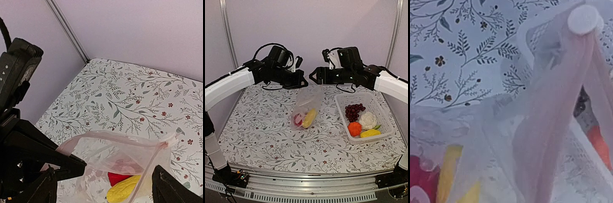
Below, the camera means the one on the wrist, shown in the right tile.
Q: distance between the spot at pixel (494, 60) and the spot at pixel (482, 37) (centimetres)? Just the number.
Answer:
5
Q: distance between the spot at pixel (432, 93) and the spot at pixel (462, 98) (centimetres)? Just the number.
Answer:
5
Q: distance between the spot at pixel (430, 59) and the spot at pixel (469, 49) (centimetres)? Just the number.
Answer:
7
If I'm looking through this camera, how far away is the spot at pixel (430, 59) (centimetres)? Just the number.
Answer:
40
